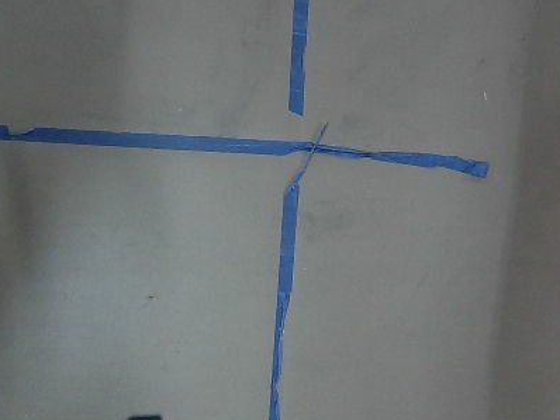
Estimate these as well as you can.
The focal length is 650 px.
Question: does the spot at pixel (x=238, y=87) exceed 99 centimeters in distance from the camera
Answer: No

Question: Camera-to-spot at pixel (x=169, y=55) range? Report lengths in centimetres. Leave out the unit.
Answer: 42.7

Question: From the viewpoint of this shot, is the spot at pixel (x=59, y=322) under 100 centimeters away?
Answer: Yes

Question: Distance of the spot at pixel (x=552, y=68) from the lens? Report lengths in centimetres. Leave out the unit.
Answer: 43.0

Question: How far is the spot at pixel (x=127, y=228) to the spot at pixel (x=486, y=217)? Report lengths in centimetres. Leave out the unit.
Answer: 24.6

